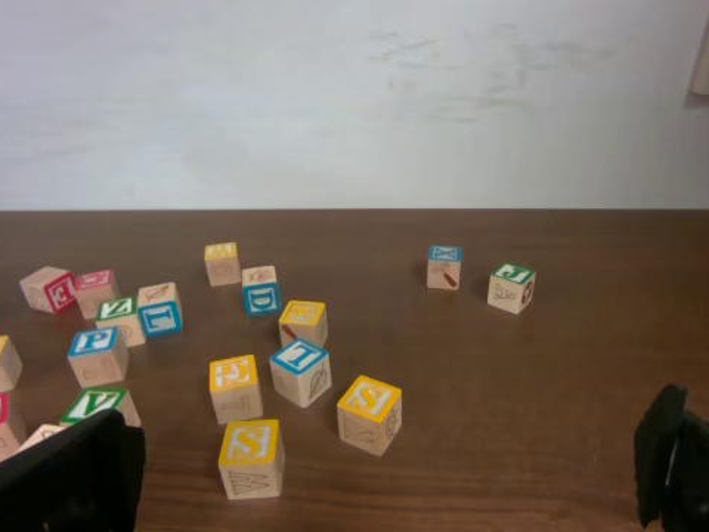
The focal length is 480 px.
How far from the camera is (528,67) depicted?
0.551m

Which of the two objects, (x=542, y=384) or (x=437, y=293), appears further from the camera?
(x=437, y=293)

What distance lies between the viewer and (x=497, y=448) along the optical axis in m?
0.305

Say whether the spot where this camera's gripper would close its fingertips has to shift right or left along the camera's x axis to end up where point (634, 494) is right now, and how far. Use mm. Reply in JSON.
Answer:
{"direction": "right", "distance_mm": 159}

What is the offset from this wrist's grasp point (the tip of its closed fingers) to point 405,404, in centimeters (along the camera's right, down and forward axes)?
(3.5, 6.4, 24.7)

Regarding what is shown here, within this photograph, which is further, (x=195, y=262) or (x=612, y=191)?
(x=612, y=191)

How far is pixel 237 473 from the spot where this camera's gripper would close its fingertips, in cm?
19.5

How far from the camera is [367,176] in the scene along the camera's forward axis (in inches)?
24.98

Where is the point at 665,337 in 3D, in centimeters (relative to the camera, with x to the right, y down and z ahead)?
(26.1, 6.0, 39.4)

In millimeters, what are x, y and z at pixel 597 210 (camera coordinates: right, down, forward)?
(324, -74, 628)

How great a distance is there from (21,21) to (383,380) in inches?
23.54

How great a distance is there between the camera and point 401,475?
0.953 feet

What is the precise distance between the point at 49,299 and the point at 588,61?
2.039ft

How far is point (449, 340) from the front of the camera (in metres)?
0.403

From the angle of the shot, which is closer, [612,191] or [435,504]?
[435,504]

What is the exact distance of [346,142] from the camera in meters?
0.613

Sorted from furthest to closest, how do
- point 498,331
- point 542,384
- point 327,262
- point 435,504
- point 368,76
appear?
point 368,76, point 327,262, point 498,331, point 542,384, point 435,504

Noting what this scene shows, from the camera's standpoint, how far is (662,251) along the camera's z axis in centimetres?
52.5

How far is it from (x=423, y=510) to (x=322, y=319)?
16.9 cm

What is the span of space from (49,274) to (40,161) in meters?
0.283

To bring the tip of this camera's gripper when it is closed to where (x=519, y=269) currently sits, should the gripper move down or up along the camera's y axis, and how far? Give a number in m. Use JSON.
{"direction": "up", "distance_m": 0.031}

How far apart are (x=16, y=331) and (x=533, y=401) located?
446mm

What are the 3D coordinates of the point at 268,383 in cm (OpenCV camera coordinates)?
(-6.5, 8.8, 36.3)

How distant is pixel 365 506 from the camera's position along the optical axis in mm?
274

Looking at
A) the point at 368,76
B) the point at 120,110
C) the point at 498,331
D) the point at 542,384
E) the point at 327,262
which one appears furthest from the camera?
the point at 120,110

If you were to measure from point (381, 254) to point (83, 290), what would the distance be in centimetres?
29.7

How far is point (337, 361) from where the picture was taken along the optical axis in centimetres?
38.6
